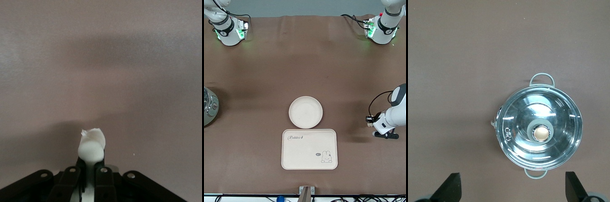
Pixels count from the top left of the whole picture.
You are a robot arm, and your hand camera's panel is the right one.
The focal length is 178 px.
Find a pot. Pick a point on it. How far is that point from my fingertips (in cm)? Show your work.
Where the fingertips would meet: at (513, 175), depth ≈ 16.4 cm
Pot: at (539, 133), depth ≈ 44.7 cm
Forward = object depth - fingertip depth = 44.7 - 16.4 = 28.3 cm
Right of the fingertips ≈ 4.6 cm
Down from the fingertips ≈ -0.3 cm
Total distance = sqrt(forward^2 + right^2 + down^2) = sqrt(28.3^2 + 4.6^2 + (-0.3)^2) = 28.7 cm
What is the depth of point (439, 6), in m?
0.58
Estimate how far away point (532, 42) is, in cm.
59.6
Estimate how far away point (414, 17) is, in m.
0.58
